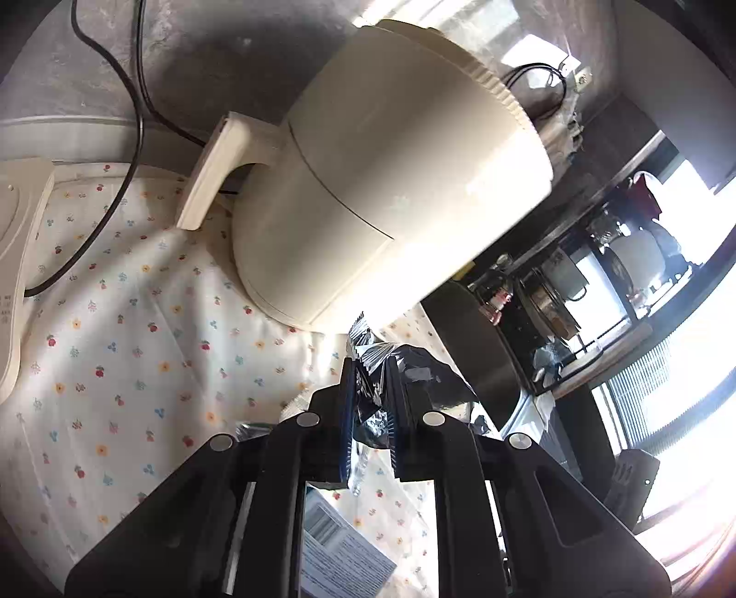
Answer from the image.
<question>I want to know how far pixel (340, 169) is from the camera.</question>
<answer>I'd estimate 15.8 cm.</answer>
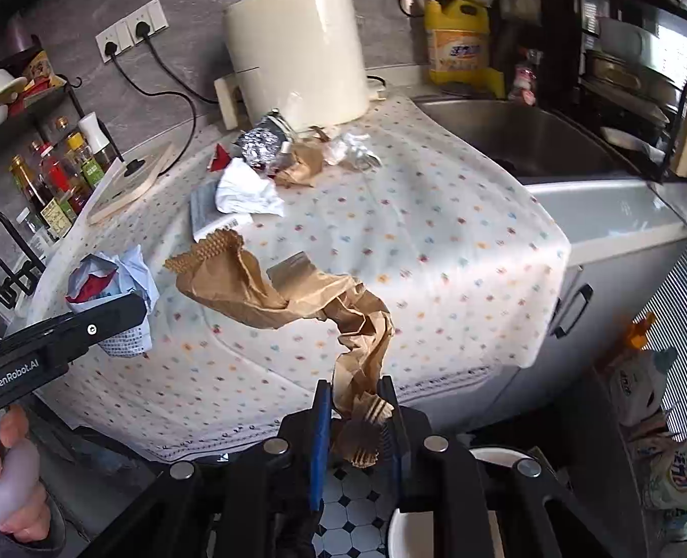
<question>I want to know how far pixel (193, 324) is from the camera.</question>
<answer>I'd estimate 24.6 cm.</answer>
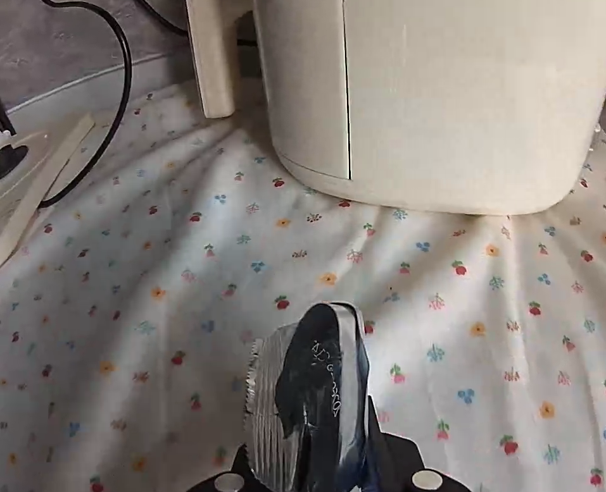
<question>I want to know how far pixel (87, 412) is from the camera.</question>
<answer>I'd estimate 14.9 cm.</answer>
